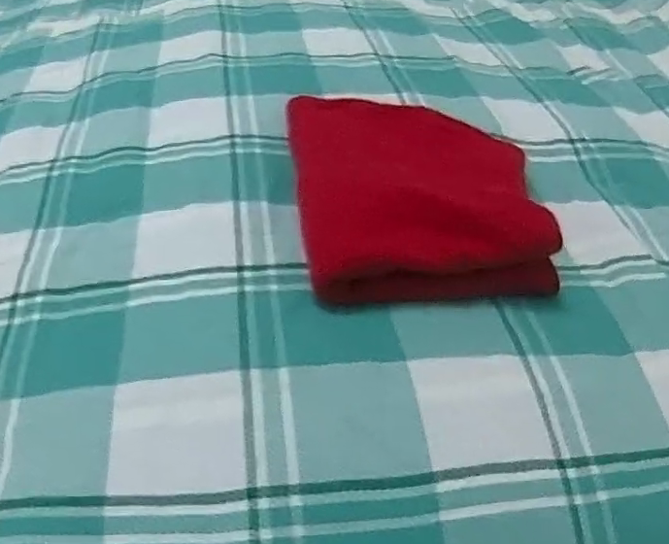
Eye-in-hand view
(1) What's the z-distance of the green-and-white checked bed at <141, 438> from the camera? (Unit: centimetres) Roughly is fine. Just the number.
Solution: 31
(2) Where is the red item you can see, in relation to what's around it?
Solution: It is lying on top of the green-and-white checked fabric.
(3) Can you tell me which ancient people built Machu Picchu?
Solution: The Inca
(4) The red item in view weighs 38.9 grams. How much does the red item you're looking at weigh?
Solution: The red item weighs 38.9 grams.
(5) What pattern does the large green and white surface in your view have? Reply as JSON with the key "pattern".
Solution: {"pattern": "checked"}
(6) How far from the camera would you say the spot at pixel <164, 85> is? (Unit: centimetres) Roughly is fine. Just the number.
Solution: 60
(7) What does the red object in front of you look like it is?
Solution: It looks like a folded piece of red cloth.
